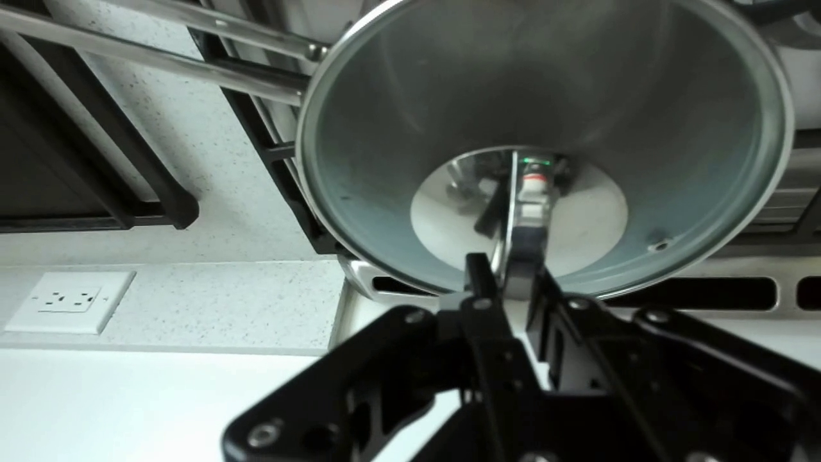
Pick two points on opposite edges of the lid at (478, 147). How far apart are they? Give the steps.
Physical size ≈ 16.3 cm
Edge pixels: (302, 147), (784, 147)
Apparent size = 784 - 302 = 482 px
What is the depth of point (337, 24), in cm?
30.3
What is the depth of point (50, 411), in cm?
46.6
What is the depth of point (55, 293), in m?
0.536
